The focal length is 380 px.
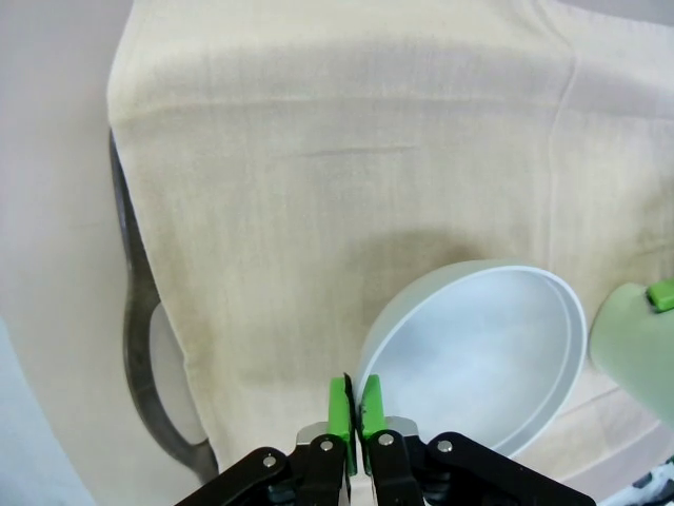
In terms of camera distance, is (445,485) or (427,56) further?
(427,56)

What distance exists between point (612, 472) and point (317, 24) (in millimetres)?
544

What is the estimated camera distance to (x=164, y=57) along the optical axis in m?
0.140

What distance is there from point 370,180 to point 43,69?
0.558ft

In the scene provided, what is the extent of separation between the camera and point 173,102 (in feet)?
0.481

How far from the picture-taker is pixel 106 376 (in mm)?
176

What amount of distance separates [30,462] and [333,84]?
0.308m

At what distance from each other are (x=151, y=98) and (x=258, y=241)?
82 mm

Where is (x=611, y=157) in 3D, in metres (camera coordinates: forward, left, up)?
(0.205, -0.192, 0.071)

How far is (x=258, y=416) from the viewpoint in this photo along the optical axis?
20.1cm

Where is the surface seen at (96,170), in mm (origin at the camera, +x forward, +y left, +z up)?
(148, 106, 41)

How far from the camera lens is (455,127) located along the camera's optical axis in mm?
177

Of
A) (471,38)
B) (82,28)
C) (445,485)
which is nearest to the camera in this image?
(445,485)

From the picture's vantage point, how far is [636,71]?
0.642 feet

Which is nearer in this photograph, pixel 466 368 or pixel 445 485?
pixel 445 485

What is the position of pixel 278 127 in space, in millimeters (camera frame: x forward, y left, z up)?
(159, 23, 59)

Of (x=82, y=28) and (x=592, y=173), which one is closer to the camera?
(x=82, y=28)

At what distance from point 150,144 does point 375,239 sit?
0.114 metres

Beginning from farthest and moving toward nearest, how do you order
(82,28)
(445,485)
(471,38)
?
1. (471,38)
2. (82,28)
3. (445,485)

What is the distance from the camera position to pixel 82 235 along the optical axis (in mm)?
154

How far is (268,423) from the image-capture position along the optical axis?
203mm

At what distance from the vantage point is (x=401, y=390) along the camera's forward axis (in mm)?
178

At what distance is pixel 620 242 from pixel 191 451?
0.329 meters
